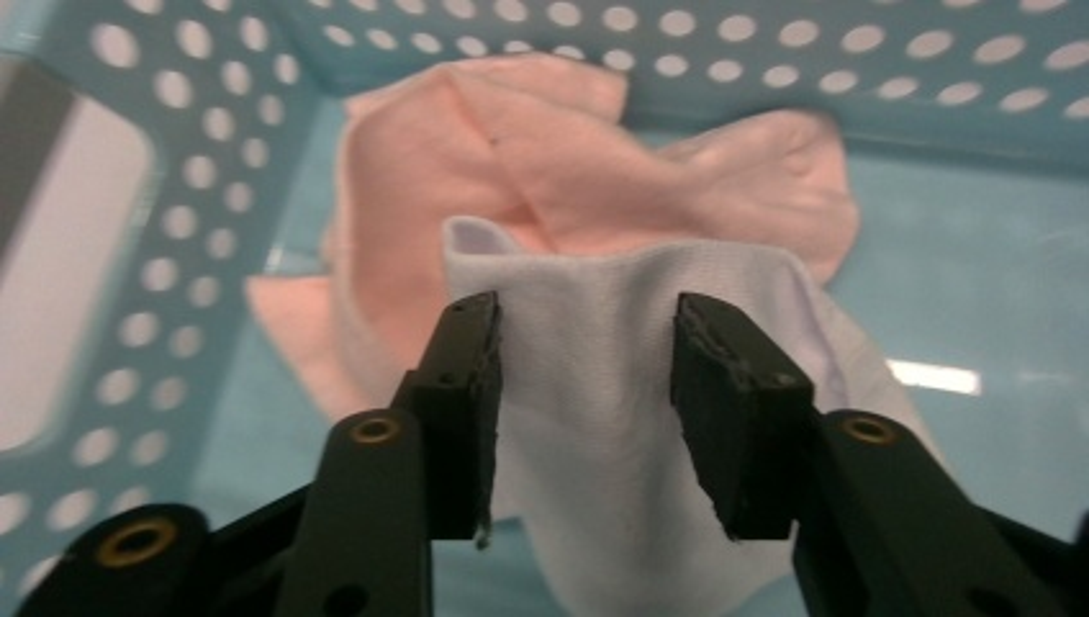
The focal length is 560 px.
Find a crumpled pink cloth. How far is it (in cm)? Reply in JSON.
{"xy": [540, 142], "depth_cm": 14.1}
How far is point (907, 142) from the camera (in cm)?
16.3
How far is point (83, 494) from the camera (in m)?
0.134
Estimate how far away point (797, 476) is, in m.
0.073
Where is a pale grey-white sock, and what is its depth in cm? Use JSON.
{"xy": [617, 412], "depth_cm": 10.1}
